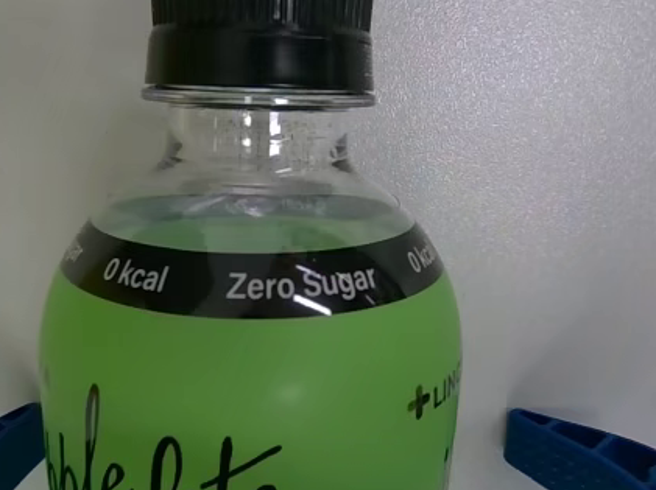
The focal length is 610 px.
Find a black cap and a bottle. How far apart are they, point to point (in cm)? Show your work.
Black cap: at (257, 0), depth ≈ 7.2 cm
Bottle: at (250, 400), depth ≈ 6.6 cm
Difference in the image plane ≈ 4.6 cm
Depth difference = 7.2 - 6.6 = 0.6 cm
Total distance = sqrt(difference in the image plane^2 + depth difference^2) = sqrt(4.6^2 + 0.6^2) = 4.6 cm
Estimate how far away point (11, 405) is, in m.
0.137
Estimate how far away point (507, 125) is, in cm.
11.8
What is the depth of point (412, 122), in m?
0.119
